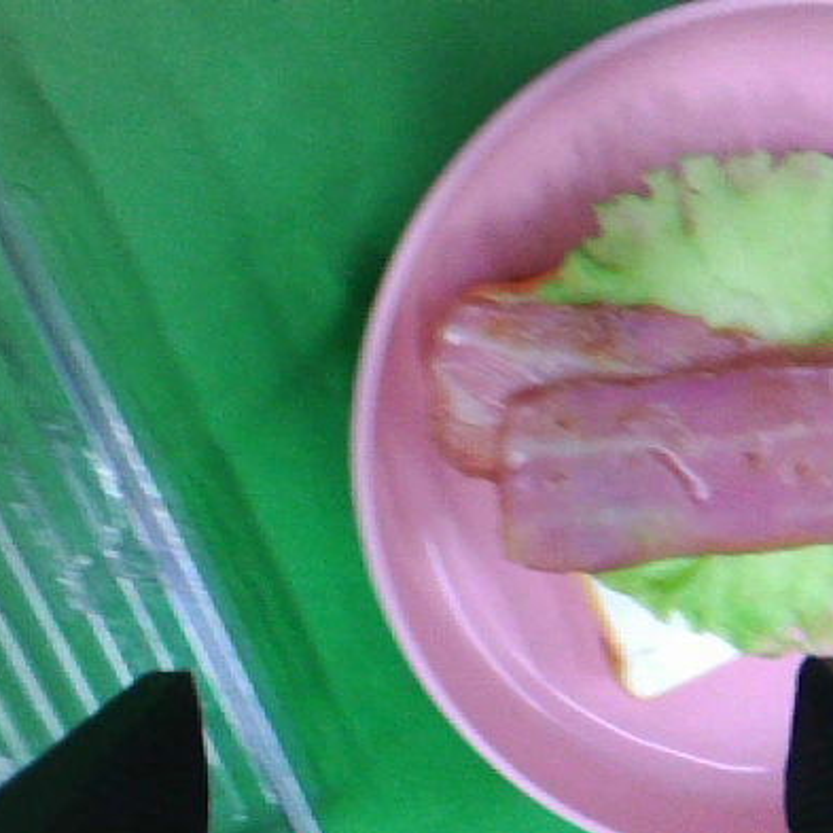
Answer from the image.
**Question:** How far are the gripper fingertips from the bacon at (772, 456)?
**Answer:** About 14.3 cm straight-line.

